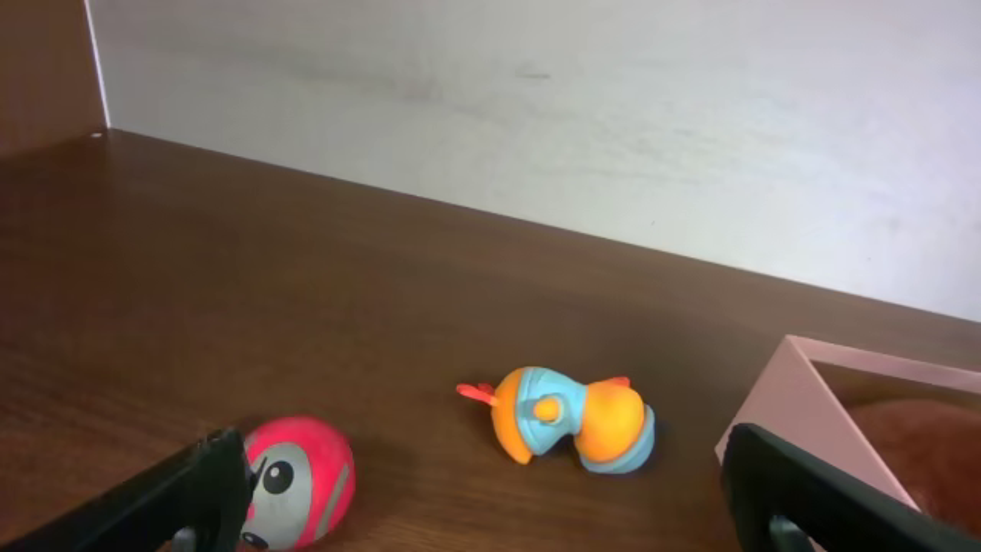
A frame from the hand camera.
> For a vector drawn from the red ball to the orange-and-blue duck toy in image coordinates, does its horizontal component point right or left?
right
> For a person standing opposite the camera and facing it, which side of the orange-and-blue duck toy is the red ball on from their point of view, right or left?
right
